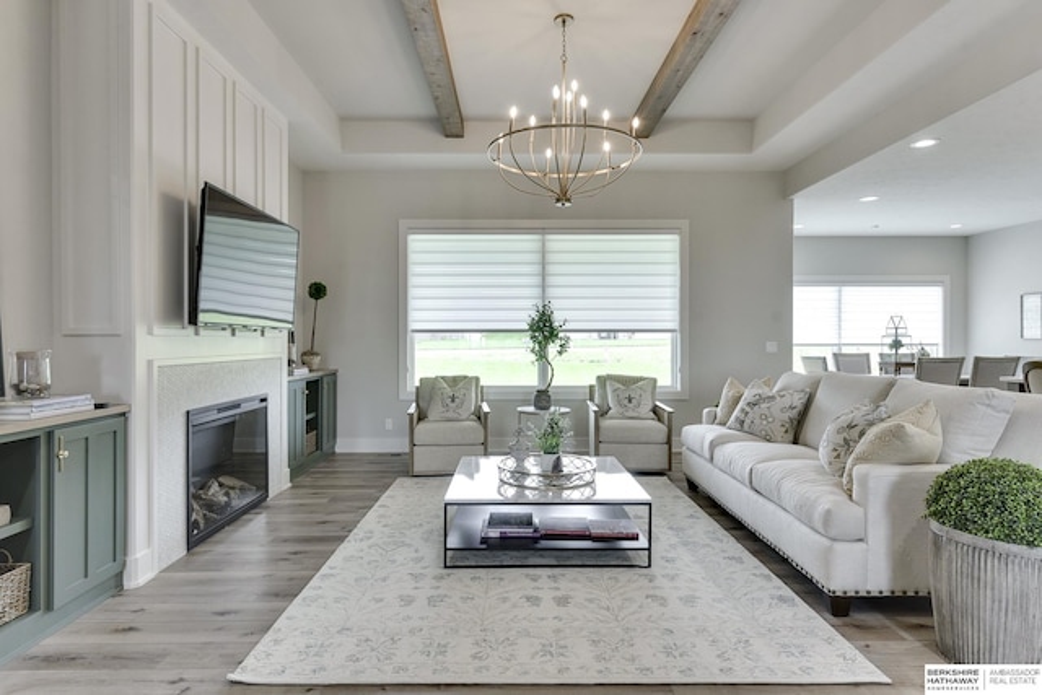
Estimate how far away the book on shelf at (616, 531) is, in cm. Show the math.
Edge pixels: (589, 530), (638, 530)
Actual span ≈ 25.7 cm
Apparent span = 638 - 589 = 49 px
Focal length ≈ 580 px
Distance = focal length × actual span / apparent span = 580 × 25.7 / 49 = 304.2 cm
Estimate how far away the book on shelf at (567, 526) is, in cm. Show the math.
Edge pixels: (539, 528), (588, 528)
Actual span ≈ 25.7 cm
Apparent span = 588 - 539 = 49 px
Distance = focal length × actual span / apparent span = 580 × 25.7 / 49 = 304.2 cm
